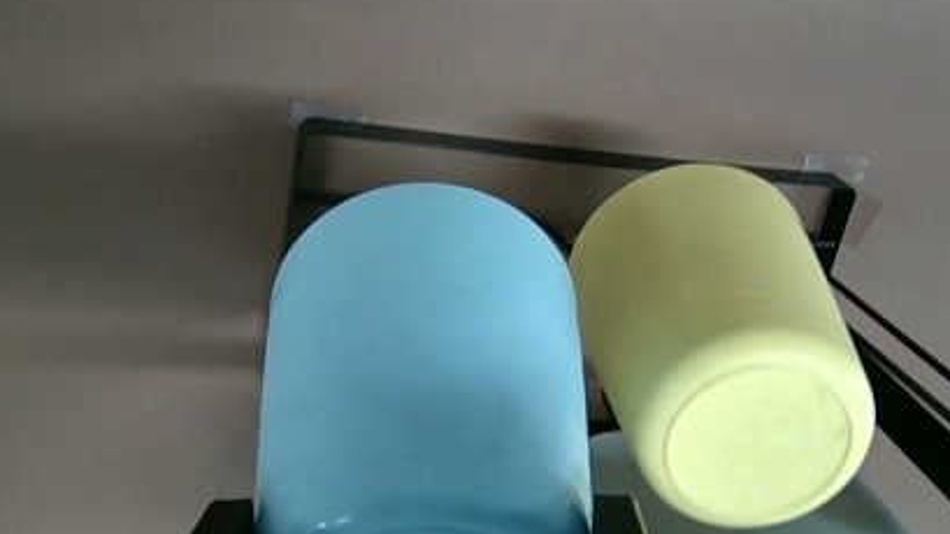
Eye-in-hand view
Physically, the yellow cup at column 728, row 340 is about 10 centimetres in length.
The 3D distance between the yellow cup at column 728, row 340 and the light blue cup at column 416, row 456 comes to 10 centimetres.
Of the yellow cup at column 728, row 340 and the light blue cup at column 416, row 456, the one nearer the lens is the light blue cup.
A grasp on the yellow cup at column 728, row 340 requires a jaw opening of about 6 centimetres.
